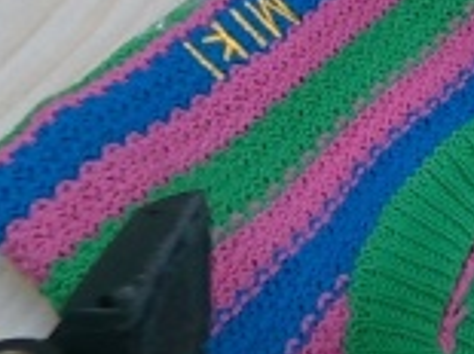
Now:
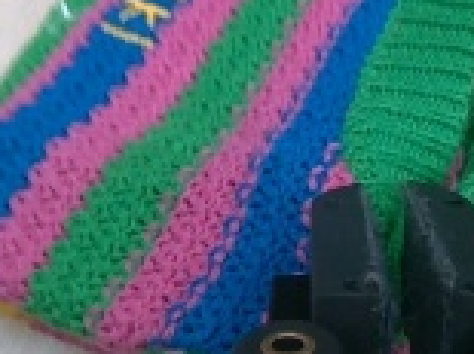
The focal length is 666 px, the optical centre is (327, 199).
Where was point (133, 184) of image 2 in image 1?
moved
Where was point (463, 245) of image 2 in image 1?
on the gripper
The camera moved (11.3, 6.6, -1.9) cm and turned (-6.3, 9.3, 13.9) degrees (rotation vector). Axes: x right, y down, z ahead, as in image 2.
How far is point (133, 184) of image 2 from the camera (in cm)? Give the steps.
Match in image 1: it moved, so can't triangulate
Estimated depth ≈ 12.6 cm
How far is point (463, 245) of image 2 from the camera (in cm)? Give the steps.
Match in image 1: it moves with the camera, so can't triangulate
Estimated depth ≈ 8.5 cm
